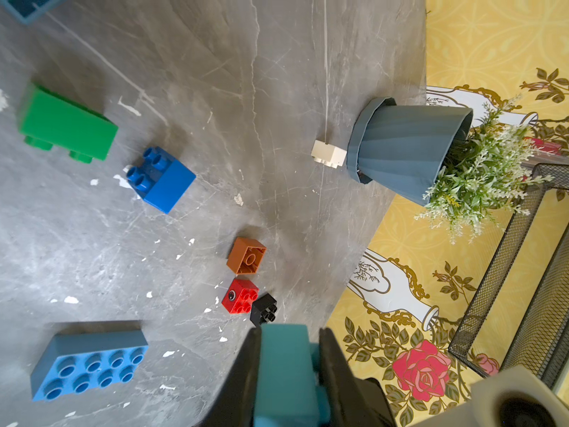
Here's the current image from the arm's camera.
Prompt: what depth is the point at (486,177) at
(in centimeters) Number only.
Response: 26.9

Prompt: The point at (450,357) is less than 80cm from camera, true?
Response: yep

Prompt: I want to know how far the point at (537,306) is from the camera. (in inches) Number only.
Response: 18.0

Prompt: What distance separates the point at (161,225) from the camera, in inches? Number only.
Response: 7.7

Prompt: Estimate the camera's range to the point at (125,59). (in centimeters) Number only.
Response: 13.8

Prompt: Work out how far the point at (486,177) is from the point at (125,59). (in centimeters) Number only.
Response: 35.2

